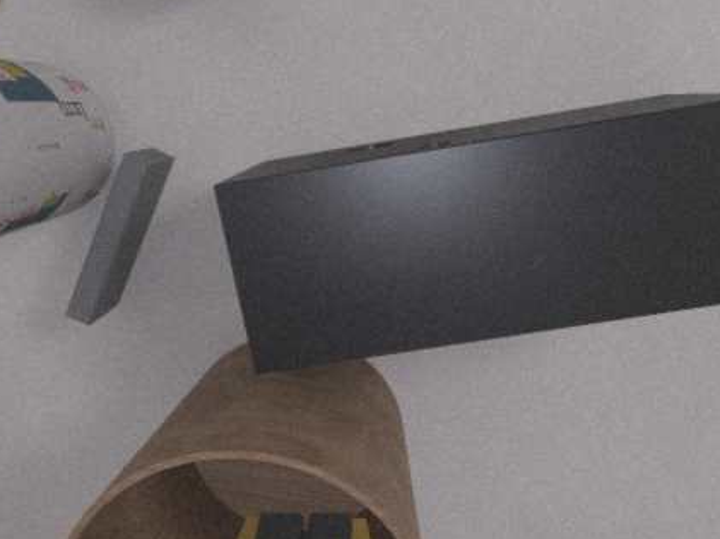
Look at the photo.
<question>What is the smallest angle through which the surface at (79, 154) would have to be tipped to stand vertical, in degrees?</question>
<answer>0</answer>
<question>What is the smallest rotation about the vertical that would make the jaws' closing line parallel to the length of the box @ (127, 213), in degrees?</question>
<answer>66</answer>
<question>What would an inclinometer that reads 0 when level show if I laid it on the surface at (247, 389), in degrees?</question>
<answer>87</answer>
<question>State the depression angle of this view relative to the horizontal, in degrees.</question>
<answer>76</answer>
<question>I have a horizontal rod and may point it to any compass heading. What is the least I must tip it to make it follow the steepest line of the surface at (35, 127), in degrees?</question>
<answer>90</answer>
